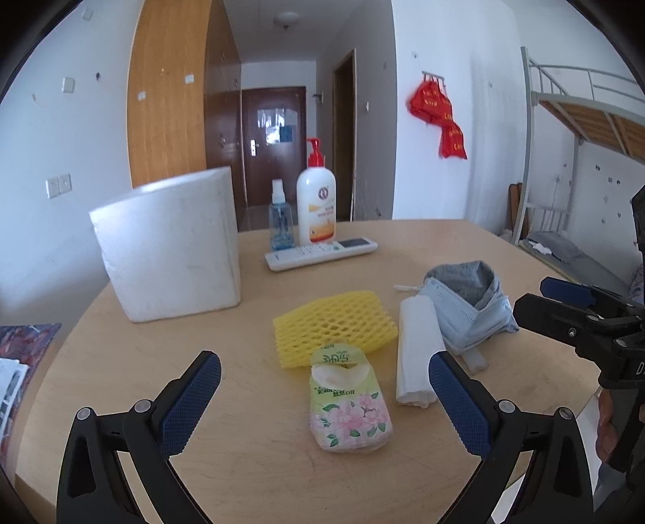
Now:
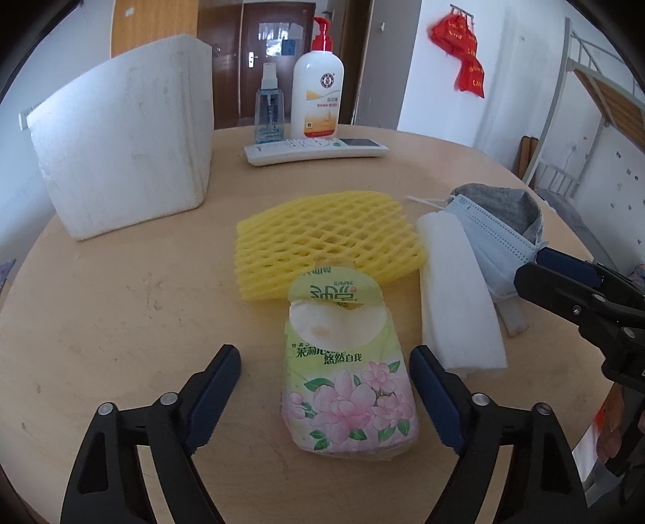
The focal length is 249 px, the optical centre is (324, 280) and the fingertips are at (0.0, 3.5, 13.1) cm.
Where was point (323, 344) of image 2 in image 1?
[332, 386]
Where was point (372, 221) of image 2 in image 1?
[359, 313]
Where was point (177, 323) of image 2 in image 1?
[236, 384]
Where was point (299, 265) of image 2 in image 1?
[315, 344]
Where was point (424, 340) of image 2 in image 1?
[397, 383]
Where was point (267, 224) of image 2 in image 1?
[293, 320]
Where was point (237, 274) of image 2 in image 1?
[278, 352]
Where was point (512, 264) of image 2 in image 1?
[465, 326]
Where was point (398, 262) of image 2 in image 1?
[377, 336]
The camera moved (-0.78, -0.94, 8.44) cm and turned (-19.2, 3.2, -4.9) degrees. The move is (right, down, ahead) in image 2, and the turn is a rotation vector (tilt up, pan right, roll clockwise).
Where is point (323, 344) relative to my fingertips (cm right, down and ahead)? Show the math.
In image 1: (332, 386)
Lens distortion: too large to triangulate
Estimated depth ≈ 10.3 cm
Right of the camera = (x - centre x) × depth / focal length = (323 - 324) × 10.3 / 249 = 0.0 cm
Down from the camera = (y - centre y) × depth / focal length = (344 - 280) × 10.3 / 249 = 2.6 cm
From the fingertips = (right, down, depth) - fingertips = (0.0, 2.6, 10.3) - (0.0, 3.5, 13.1) = (0.0, -0.9, -2.8) cm
Between the fingers? maybe
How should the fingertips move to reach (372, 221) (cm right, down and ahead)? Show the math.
In image 1: (359, 313)
Lens distortion: small
Without the rotation = (359, 313) rotated by (19.2, -3.2, 4.9) degrees = (346, 231)
Shift in x = 346 - 372 = -26 px
Pixels from centre = 346 - 324 = 22 px
Depth = (focal length × move right - pixels from centre × move ahead) / shift = (249 × (-0.78) - 22 × 8.44) / (-26) = (-194.22 - 185.68) / (-26) = -379.9 / (-26) = 14.6 cm
Right of the camera ≈ 2.9 cm
Down from the camera ≈ -3.6 cm
From the fingertips = (right, down, depth) - fingertips = (2.9, -3.6, 14.6) - (0.0, 3.5, 13.1) = (2.9, -7.1, 1.5) cm
Between the fingers? no
